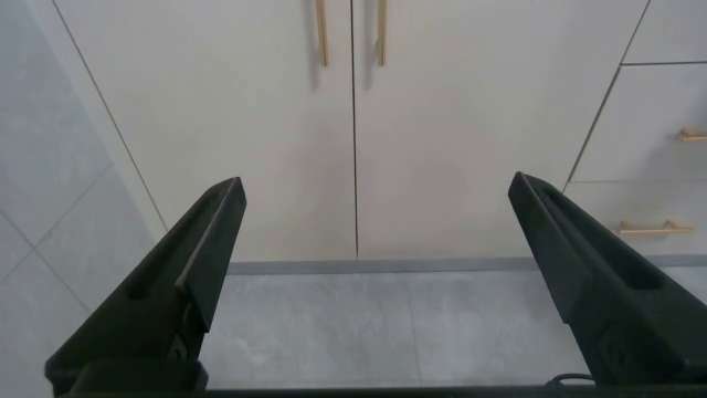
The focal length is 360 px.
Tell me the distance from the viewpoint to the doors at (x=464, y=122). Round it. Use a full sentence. The doors at (x=464, y=122) has a depth from the camera of 60 cm.
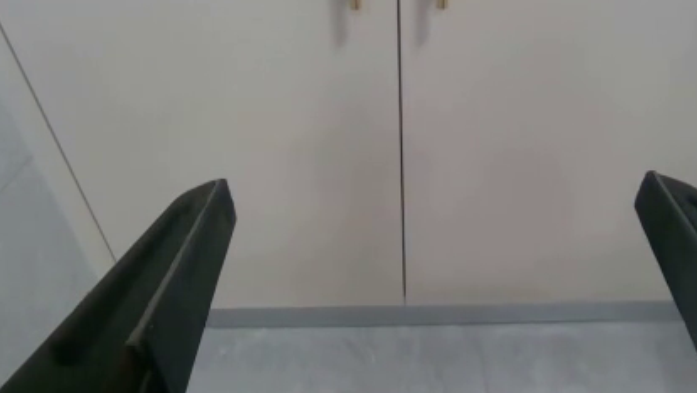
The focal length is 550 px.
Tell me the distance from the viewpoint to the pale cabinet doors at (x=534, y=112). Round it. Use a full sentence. The pale cabinet doors at (x=534, y=112) has a depth from the camera of 61 cm.
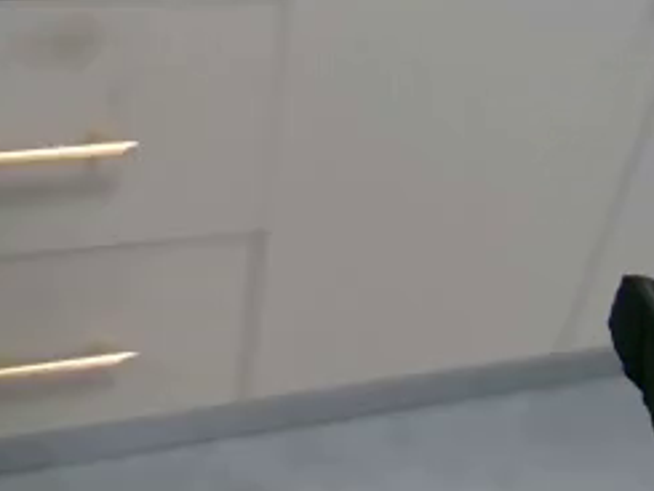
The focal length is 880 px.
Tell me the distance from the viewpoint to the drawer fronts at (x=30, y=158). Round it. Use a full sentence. The drawer fronts at (x=30, y=158) has a depth from the camera of 71 cm.
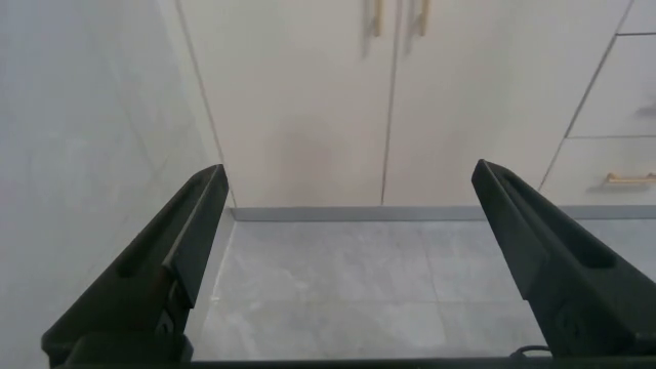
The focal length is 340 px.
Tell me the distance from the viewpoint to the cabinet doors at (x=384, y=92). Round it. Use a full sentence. The cabinet doors at (x=384, y=92) has a depth from the camera of 71 cm.
